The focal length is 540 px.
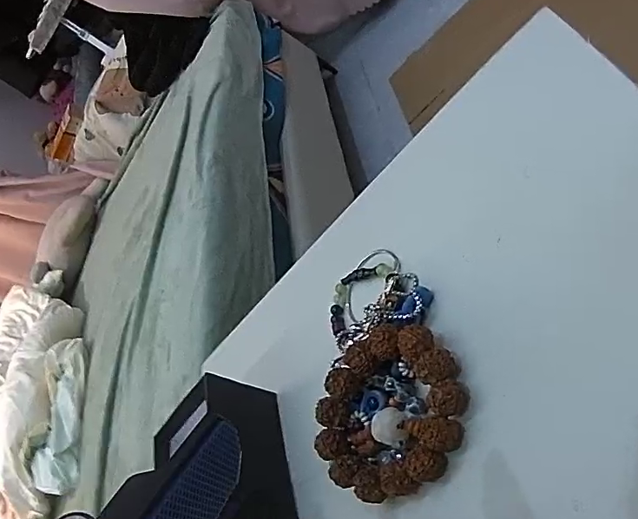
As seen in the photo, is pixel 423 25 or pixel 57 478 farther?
pixel 423 25

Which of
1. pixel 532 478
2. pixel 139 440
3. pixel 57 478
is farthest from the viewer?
pixel 57 478

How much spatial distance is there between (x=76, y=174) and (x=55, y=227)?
0.252 metres

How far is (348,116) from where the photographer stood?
1518mm

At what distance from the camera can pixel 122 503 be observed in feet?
0.273

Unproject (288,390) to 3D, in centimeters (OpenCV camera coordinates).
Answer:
(-2.5, 9.6, 38.6)

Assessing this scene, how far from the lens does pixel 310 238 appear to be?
2.847 feet

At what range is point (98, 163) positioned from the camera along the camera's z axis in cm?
195.5

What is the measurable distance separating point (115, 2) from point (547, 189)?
153.2 cm

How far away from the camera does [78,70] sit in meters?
2.251

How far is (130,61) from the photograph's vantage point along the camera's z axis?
157.0cm

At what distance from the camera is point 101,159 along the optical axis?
195.8cm

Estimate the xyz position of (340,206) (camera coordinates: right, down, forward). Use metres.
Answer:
(0.041, -0.102, 1.026)

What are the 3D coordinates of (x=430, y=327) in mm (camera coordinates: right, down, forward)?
(60, 37, 287)

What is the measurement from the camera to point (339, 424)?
0.284 metres

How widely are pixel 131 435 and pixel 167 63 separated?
113.2 centimetres

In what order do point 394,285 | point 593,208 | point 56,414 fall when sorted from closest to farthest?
1. point 593,208
2. point 394,285
3. point 56,414

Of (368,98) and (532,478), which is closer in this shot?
(532,478)

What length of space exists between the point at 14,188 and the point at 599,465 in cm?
224.9

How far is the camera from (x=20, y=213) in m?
2.005

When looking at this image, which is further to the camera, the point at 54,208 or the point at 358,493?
the point at 54,208

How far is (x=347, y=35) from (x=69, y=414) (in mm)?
1466

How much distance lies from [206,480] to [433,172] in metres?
0.271
